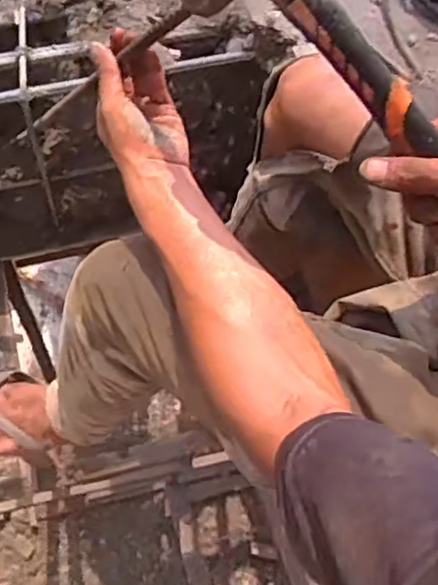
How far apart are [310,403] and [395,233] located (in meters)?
0.210

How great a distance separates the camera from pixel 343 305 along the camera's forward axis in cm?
60.5

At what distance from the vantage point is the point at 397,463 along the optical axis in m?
0.335

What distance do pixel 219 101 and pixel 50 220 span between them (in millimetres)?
315

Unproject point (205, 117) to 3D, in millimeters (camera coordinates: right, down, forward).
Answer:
(-19, -237, 872)

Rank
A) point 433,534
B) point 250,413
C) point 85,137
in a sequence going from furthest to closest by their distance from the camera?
point 85,137, point 250,413, point 433,534

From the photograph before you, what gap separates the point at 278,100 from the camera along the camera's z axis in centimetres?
62.3

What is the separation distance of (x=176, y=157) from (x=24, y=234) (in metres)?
0.493

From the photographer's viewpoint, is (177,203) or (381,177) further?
(177,203)

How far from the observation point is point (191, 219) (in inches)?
20.46

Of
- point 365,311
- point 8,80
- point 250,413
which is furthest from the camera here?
point 8,80

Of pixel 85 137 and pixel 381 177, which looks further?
pixel 85 137

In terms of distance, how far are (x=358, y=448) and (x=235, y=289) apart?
0.517 ft

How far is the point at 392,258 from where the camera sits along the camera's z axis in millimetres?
579

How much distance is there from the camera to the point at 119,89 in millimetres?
556

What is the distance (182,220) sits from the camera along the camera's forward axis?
51.9 centimetres

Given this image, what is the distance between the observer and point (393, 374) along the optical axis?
50.6 centimetres

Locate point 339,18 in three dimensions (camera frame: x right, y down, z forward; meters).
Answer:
(0.076, -0.173, 0.411)

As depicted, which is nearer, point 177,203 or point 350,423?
point 350,423

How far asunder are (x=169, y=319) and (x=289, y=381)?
0.443ft

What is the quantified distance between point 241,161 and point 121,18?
0.925ft

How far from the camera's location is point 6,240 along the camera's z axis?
38.00 inches

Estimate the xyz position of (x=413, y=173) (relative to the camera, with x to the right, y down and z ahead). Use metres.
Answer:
(0.124, -0.078, 0.435)
